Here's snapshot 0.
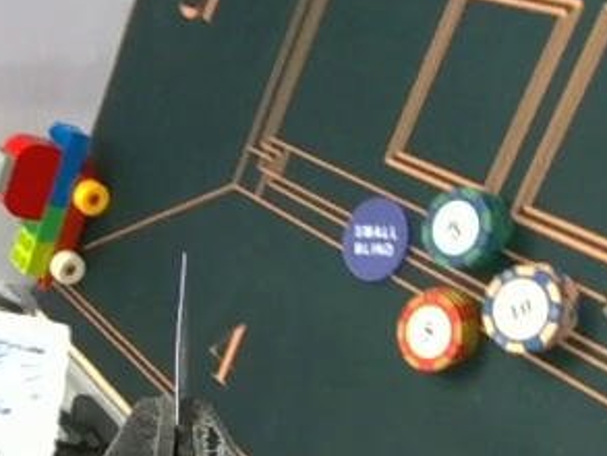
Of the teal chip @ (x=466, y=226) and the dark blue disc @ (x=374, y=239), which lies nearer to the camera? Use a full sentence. Measured from the camera, the closer of the teal chip @ (x=466, y=226) and the dark blue disc @ (x=374, y=239) is the teal chip.
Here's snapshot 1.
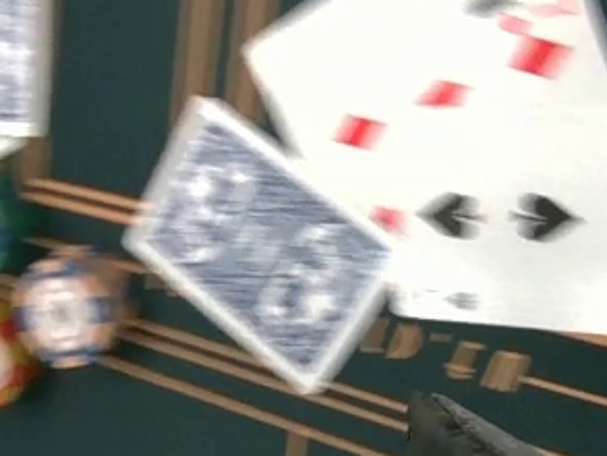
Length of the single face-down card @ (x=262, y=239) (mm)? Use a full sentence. The estimate for the length of the single face-down card @ (x=262, y=239) is 93 mm.
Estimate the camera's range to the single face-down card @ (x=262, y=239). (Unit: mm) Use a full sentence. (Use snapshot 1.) The distance between the lens and the single face-down card @ (x=262, y=239) is 299 mm.
